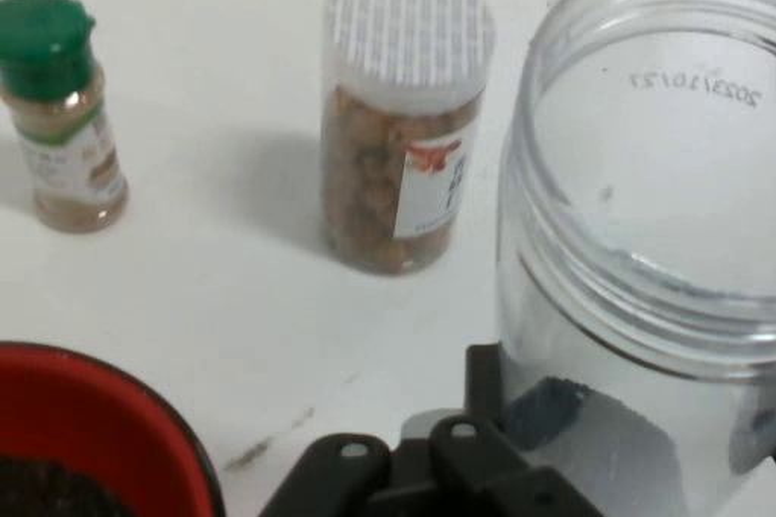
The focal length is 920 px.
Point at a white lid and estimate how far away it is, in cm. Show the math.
Pixel: (410, 34)
Endpoints: (325, 40), (494, 40)
Apparent size = 494 - 325 = 169 px
Actual size ~ 6.1 cm
Depth = focal length * actual size / apparent size = 920 * 6.1 / 169 = 33.2 cm
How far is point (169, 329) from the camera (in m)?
0.389
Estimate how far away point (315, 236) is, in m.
0.427
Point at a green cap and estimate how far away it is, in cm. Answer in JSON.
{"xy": [49, 64], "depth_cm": 33.3}
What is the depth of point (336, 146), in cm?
36.9
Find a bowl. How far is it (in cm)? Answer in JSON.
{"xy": [72, 411], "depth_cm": 31.6}
